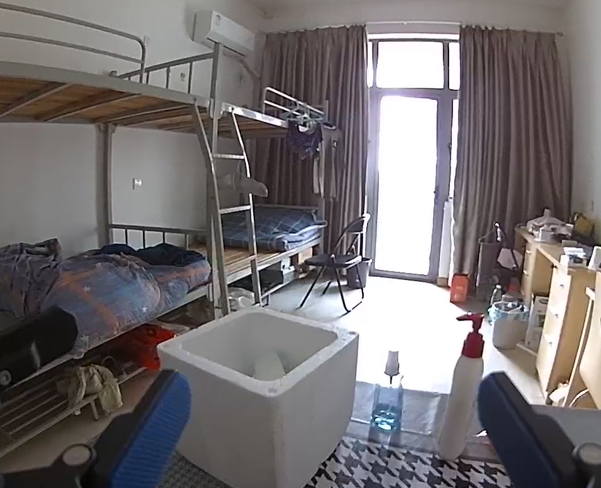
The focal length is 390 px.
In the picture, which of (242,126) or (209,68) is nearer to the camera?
(242,126)

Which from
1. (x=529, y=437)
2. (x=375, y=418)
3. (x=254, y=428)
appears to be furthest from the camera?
(x=375, y=418)

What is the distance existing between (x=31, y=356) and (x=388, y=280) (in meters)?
4.02

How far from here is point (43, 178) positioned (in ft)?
6.65

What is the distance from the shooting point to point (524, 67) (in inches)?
120.96

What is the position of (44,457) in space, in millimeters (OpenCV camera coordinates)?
(-1089, 849, 1163)

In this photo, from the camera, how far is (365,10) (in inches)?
141.89

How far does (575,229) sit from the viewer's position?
239.8cm

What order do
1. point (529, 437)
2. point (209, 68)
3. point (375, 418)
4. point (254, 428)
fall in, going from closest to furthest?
point (529, 437) → point (254, 428) → point (375, 418) → point (209, 68)

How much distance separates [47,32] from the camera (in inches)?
72.84

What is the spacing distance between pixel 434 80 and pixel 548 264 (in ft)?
7.62

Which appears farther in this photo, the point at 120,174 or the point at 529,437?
the point at 120,174

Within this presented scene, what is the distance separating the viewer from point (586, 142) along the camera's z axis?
2.60 metres

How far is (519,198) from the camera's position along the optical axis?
330.1 cm

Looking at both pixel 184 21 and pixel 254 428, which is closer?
pixel 254 428

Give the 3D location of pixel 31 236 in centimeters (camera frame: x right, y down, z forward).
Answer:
(-167.7, -7.6, 199.2)

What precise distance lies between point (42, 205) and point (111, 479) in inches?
100.96

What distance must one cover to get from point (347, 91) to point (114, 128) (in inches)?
92.45

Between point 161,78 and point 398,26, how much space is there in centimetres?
244.3

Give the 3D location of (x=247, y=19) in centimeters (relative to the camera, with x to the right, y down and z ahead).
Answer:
(-63.9, -254.0, 383.1)

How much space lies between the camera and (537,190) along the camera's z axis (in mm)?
3222

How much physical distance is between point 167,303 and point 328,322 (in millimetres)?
1403

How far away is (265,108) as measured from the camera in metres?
2.71
